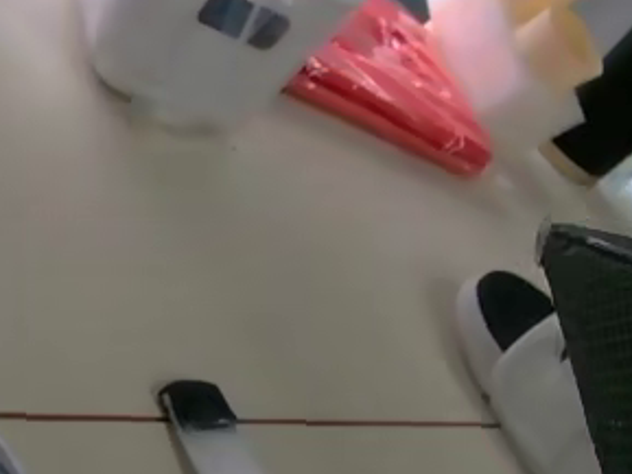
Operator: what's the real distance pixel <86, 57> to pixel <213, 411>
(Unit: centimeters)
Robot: Approximately 19.0 centimeters
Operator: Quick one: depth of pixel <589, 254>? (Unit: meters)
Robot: Approximately 0.098 meters
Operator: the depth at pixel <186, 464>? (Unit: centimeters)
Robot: Approximately 23.1 centimeters
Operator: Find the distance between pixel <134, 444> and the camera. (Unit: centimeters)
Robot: Approximately 22.4 centimeters
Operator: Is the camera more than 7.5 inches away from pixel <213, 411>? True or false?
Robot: True
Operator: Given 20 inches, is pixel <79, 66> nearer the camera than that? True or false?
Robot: True
